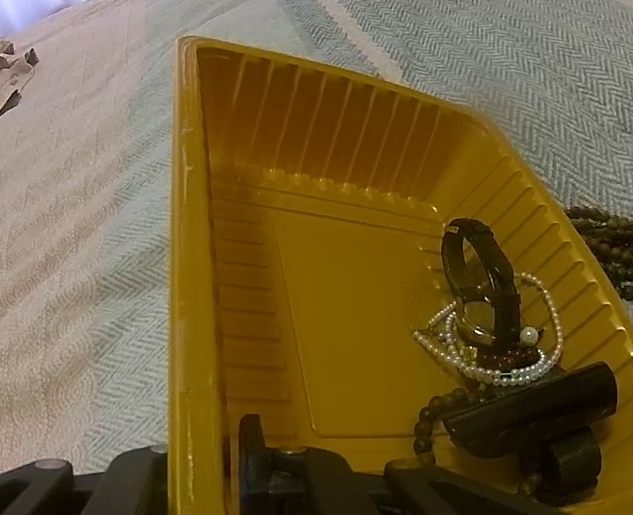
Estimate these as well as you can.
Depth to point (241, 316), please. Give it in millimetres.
~219 mm
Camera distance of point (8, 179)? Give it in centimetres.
~49.6 cm
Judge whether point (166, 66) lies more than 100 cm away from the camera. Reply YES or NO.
NO
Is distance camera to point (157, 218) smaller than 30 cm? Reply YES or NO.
NO
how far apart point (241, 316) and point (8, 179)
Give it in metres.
~0.425 m
